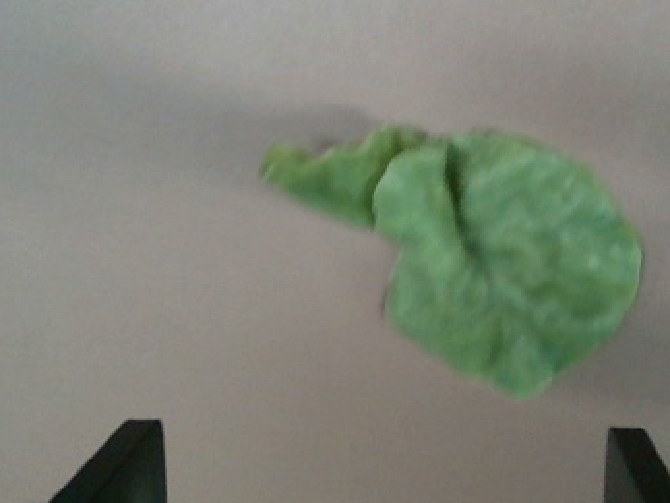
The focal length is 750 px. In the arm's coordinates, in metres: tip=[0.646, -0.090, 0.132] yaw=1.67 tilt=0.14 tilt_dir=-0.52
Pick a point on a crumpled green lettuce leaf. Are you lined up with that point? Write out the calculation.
Crumpled green lettuce leaf: at (506, 250)
Going straight down, the gripper lands at: (435, 269)
Error right in the image: about 0.028 m
Error up in the image: about 0.007 m
Image right, in the arm's axes = (cos(yaw), sin(yaw)) = (cos(1.67), sin(1.67)) = (-0.099, 0.995)
Image up, in the arm's axes = (-sin(yaw), cos(yaw)) = (-0.995, -0.099)
Move = error right * image right + error up * image up = 0.028 * (-0.099, 0.995) + 0.007 * (-0.995, -0.099) = (-0.010, 0.027) m
New position = tip + move = (0.646, -0.090) + (-0.010, 0.027) = (0.636, -0.063) m
Distance to move = sqrt((-0.010)^2 + 0.027^2) = 0.029 m
Lined up (within 0.02 m)? 0.029 >= 0.02, so no
